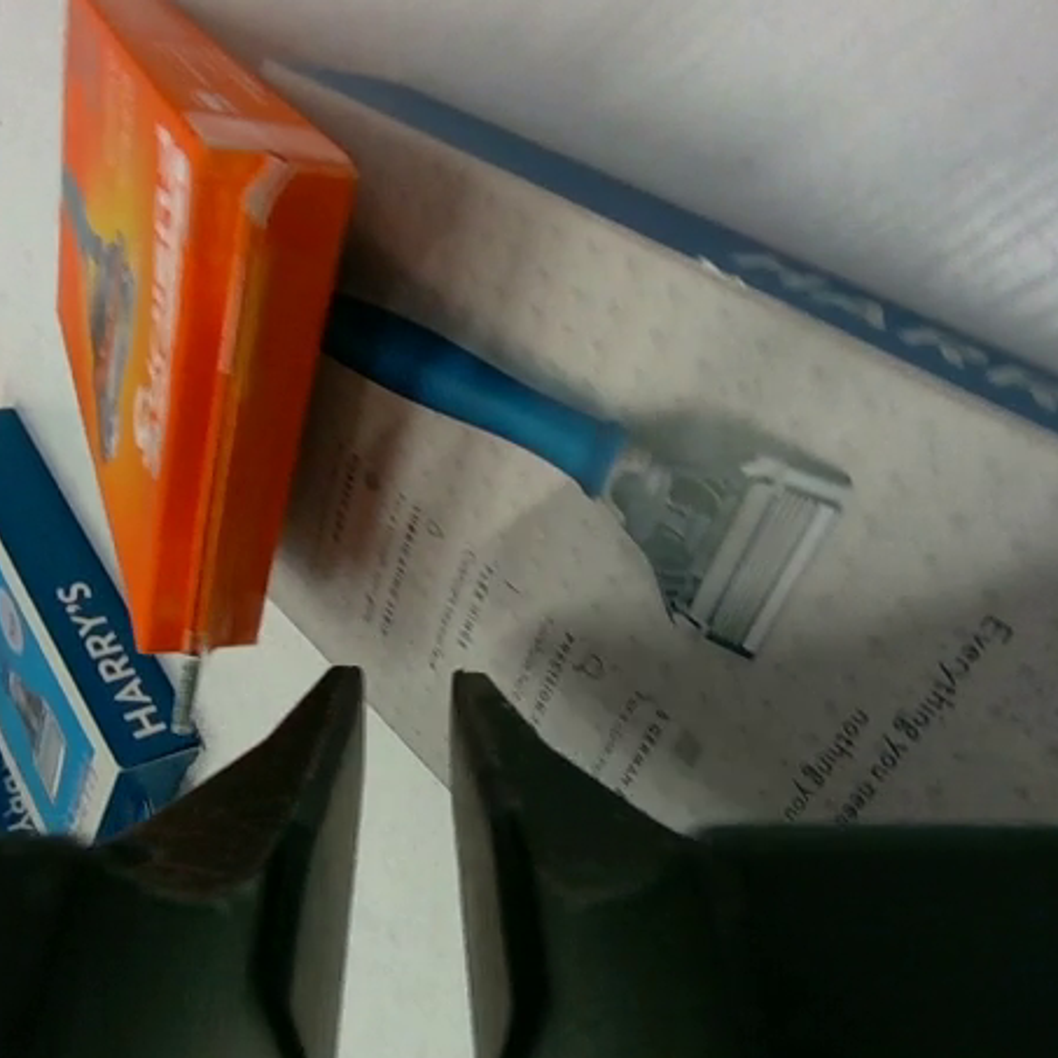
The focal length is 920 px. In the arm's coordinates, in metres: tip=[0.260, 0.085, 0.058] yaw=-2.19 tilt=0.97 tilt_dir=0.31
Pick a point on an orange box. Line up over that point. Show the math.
Orange box: pixel (204, 192)
Going straight down, the gripper lands at: (491, 634)
Offset right in the picture: about -0.026 m
Offset up in the picture: about 0.072 m
Picture right, in the arm's axes = (cos(yaw), sin(yaw)) = (cos(-2.19), sin(-2.19)) = (-0.580, -0.814)
Picture up, in the arm's axes = (-sin(yaw), cos(yaw)) = (0.814, -0.580)
Move = offset right * picture right + offset up * picture up = -0.026 * (-0.580, -0.814) + 0.072 * (0.814, -0.580) = (0.074, -0.021) m
Target = tip + move = (0.260, 0.085) + (0.074, -0.021) = (0.334, 0.064) m
Length of the move = sqrt(0.074^2 + (-0.021)^2) = 0.077 m
Already lined up (within 0.02 m)? 0.077 >= 0.02, so no
